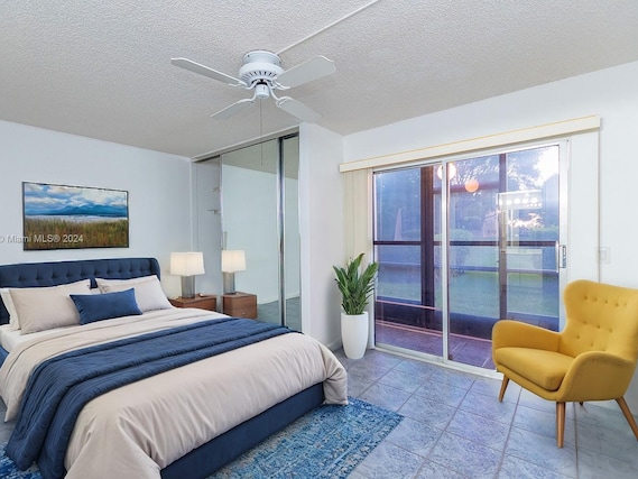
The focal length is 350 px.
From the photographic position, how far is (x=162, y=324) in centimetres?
303

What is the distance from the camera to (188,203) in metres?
5.12

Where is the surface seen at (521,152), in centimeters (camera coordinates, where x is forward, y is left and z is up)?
(330, -186, 80)

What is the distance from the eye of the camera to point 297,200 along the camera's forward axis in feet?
13.2

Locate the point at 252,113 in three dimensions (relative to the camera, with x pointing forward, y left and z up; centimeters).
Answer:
(342, 65, 124)

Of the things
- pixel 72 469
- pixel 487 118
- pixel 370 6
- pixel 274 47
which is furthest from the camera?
pixel 487 118

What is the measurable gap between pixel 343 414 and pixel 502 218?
2331 mm

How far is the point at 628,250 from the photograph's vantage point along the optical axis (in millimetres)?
2735

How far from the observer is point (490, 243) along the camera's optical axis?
3536 mm

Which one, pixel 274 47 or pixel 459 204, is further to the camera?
pixel 459 204

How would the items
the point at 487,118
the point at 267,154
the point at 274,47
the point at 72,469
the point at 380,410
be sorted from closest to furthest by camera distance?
the point at 72,469 → the point at 274,47 → the point at 380,410 → the point at 487,118 → the point at 267,154

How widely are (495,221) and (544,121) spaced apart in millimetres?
954

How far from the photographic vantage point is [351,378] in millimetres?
3378

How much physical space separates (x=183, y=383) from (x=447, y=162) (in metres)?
3.18

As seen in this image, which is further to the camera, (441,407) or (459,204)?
(459,204)

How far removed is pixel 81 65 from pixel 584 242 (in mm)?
4030

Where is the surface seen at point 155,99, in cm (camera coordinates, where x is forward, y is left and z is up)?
(299, 143, 122)

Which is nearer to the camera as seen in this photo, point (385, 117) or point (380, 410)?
point (380, 410)

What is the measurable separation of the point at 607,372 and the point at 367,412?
157cm

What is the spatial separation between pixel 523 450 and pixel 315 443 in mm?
1312

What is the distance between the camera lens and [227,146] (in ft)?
15.2

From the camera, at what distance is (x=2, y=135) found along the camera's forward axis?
3.42 m

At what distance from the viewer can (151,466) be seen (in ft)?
5.24
